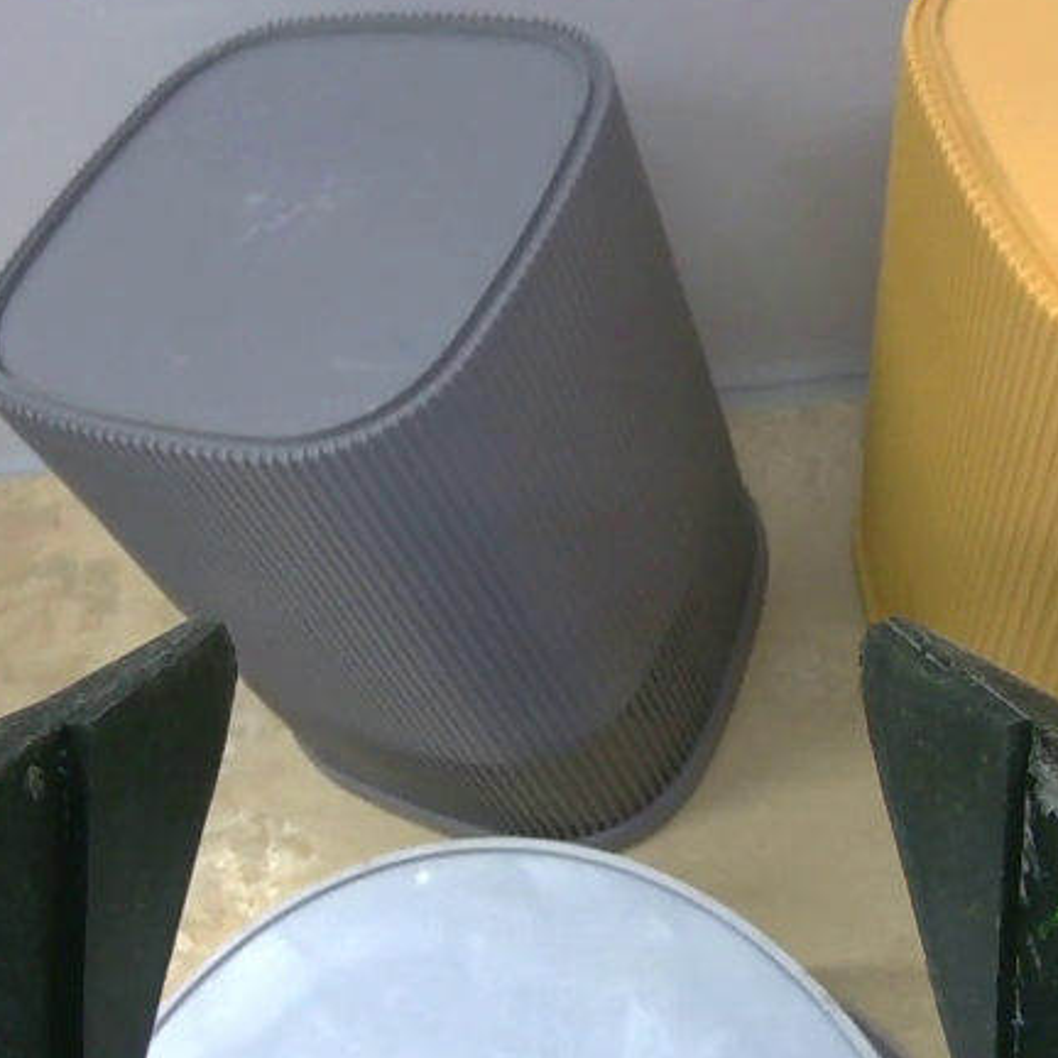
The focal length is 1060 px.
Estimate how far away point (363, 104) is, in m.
0.369
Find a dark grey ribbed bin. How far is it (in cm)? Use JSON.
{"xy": [339, 351], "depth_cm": 30.3}
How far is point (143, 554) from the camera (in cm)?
37.1
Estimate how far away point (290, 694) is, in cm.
44.0
